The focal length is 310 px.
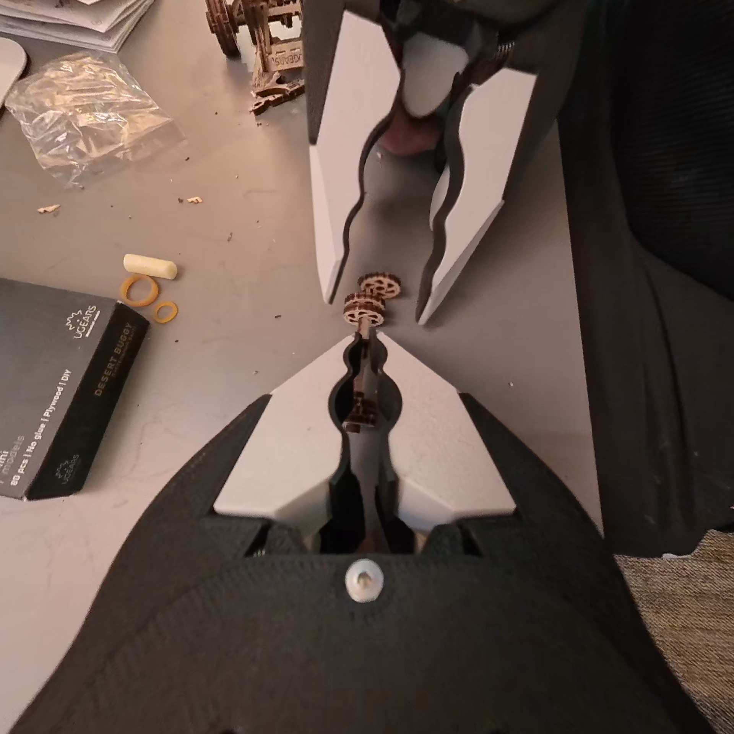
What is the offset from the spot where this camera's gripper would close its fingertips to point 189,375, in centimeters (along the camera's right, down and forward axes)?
(-9.5, 2.0, 1.2)

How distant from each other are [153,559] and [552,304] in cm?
20.1

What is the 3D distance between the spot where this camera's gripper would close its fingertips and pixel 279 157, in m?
0.149

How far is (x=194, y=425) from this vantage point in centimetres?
15.7

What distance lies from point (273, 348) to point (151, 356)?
65 mm

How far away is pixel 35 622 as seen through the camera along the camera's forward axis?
0.434 ft

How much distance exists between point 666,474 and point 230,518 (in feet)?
0.753

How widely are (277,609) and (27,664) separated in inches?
6.90

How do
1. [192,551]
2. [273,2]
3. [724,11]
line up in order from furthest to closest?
[273,2], [724,11], [192,551]

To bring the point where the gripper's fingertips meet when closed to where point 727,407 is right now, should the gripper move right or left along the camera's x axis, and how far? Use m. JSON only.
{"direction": "right", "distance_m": 0.201}

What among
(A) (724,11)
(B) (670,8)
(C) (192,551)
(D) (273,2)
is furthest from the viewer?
(D) (273,2)

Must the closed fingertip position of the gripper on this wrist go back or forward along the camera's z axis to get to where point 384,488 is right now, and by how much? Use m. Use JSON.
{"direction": "back", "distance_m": 0.078}

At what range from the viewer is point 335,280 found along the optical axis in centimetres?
14.6

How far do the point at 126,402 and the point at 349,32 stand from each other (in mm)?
187

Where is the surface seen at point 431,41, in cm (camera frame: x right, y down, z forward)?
(2.6, -13.1, 12.4)

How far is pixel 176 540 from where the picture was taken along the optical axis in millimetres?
58

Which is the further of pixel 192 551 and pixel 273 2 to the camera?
pixel 273 2

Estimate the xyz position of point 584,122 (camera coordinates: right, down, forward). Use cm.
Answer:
(15.0, -16.9, 21.3)

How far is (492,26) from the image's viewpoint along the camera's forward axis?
108 millimetres

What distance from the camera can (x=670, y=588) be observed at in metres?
0.723

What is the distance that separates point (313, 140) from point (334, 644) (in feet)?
0.491

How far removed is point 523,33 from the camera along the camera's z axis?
10.8 centimetres

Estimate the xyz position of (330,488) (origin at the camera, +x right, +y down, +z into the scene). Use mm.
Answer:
(-8, 27, 69)

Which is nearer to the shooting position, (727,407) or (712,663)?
(727,407)

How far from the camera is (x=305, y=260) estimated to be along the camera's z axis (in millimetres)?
184

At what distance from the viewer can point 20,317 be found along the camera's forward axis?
0.478 feet
